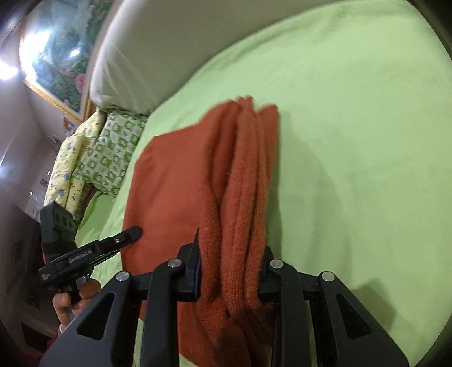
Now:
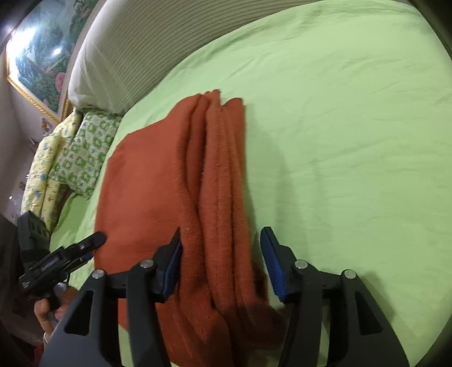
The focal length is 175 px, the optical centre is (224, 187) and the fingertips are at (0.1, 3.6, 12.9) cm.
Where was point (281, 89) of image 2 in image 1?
[315, 97]
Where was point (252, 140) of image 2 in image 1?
[286, 149]
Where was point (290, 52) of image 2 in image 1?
[320, 57]
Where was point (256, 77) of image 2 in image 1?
[288, 83]
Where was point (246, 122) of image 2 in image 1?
[281, 130]
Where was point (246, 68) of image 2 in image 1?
[276, 72]
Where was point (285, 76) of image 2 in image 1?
[318, 84]
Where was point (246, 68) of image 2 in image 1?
[277, 72]
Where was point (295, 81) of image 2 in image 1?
[328, 90]
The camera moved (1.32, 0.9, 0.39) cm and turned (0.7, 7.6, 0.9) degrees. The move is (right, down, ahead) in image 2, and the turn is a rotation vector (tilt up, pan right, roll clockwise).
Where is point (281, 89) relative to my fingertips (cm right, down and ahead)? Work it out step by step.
Match in image 1: (315, 97)
Lens distortion: too large to triangulate
Depth by eye ≈ 15.2 cm
Right of the camera ≈ 5.9 cm
Down from the camera ≈ -10.0 cm
From the fingertips = (right, down, depth) - fingertips = (5.9, -10.0, 15.2) - (0.1, 3.6, 12.9) = (5.8, -13.6, 2.3) cm
Between the fingers? no
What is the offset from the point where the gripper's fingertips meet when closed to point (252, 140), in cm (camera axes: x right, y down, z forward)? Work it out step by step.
Match in image 1: (286, 149)
Lens distortion: small
With the camera's turn undone = (286, 149) rotated by (-0.7, -7.6, -0.9) degrees = (260, 152)
Parallax in y = 152 - 140 = 12 px
Pixels from centre = 152 - 187 = -35 px
Depth = (focal length × move down - pixels from centre × move ahead) / parallax = (175 × 0.9 - (-35) × 0.39) / 12 = (157.5 - (-13.65)) / 12 = 171.15 / 12 = 14.3 cm
Right of the camera = (x - centre x) × depth / focal length = (252 - 224) × 14.3 / 175 = 2.3 cm
Down from the camera = (y - centre y) × depth / focal length = (140 - 187) × 14.3 / 175 = -3.8 cm
From the fingertips = (right, down, depth) - fingertips = (2.3, -3.8, 14.3) - (0.1, 3.6, 12.9) = (2.2, -7.4, 1.4) cm
Between the fingers? no
